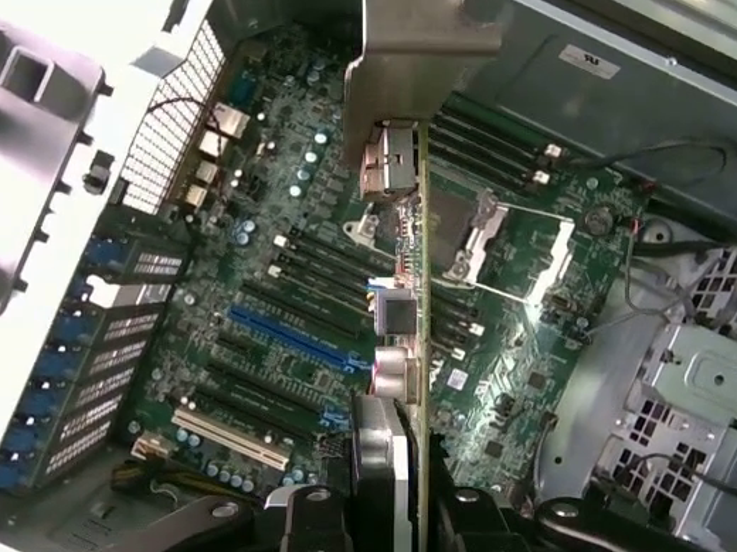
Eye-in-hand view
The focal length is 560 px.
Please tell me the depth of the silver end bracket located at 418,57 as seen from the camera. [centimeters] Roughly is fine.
roughly 10 cm
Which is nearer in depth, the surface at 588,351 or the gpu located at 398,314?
the gpu located at 398,314
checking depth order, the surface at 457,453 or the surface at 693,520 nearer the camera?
the surface at 693,520
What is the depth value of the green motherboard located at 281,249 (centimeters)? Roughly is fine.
roughly 39 cm
